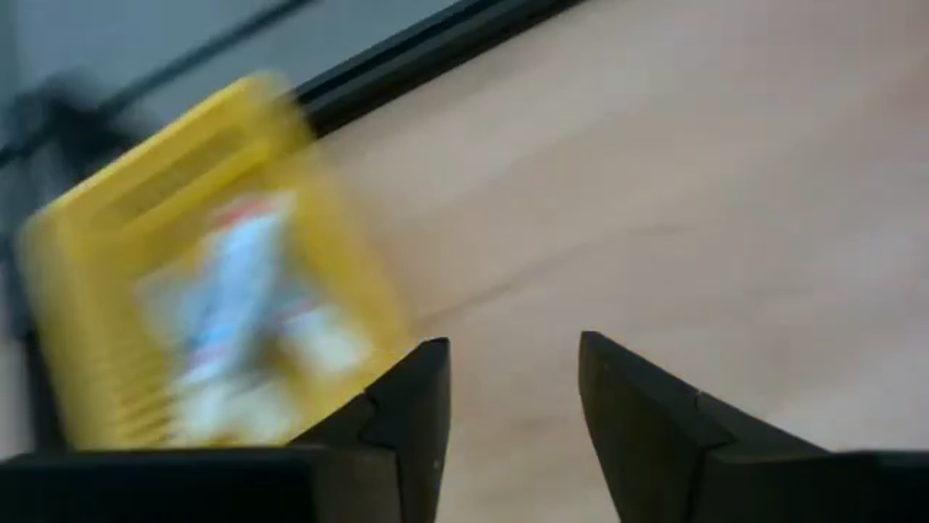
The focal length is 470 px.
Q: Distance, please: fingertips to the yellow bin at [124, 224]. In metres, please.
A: 0.188 metres, roughly.
